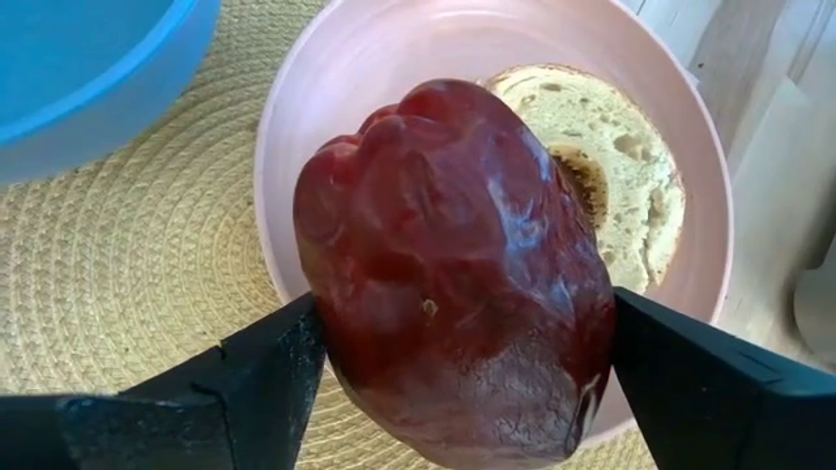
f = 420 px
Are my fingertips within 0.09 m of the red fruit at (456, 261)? yep
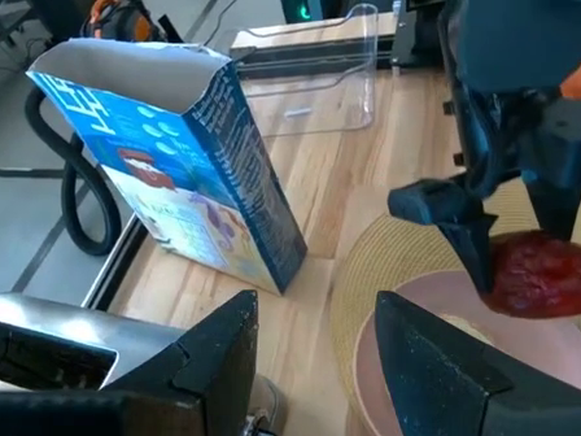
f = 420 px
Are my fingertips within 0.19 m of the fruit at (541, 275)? nope
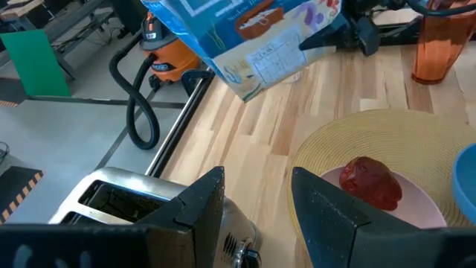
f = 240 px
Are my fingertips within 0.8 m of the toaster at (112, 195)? yep
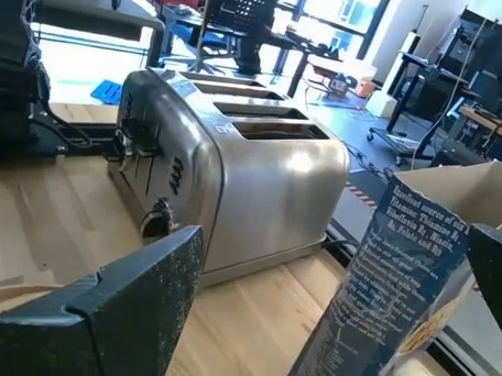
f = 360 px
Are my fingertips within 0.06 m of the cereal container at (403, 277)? nope
